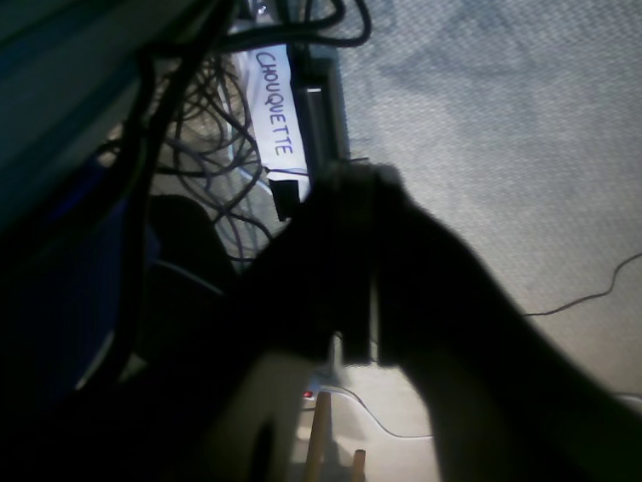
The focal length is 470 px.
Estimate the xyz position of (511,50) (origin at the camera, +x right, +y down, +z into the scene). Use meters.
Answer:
(0.234, -0.233, 0.547)

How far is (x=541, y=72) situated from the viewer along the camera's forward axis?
1.829 ft

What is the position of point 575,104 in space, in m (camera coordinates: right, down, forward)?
(0.333, -0.178, 0.576)

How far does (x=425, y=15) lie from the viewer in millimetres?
537

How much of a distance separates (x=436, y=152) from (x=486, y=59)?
5.52 inches

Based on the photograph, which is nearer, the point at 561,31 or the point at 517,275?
the point at 561,31

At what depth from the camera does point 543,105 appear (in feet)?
1.92

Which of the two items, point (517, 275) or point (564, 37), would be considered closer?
point (564, 37)

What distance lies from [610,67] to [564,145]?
0.369ft

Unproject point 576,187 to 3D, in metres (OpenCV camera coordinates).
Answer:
(0.377, -0.079, 0.653)

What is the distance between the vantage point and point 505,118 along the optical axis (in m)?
0.60

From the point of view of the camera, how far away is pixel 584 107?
576 mm

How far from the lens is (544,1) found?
0.51 metres

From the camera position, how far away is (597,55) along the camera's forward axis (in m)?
0.53

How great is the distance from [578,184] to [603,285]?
0.730 ft

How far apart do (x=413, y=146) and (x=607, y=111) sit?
0.848 ft

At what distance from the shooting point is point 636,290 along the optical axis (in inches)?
29.99

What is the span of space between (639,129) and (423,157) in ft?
0.95

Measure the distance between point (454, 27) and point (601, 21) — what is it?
17.1cm

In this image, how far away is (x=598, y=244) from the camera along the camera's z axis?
712 mm
